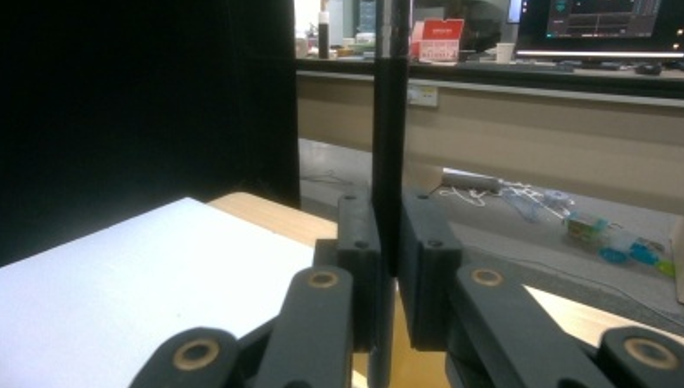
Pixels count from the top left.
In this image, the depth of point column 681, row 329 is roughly 116 cm.
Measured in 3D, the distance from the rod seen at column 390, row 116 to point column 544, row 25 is 172 cm.
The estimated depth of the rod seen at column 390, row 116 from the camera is 8 cm.
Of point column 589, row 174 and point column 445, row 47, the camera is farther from point column 445, row 47.
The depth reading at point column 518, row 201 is 198 cm.
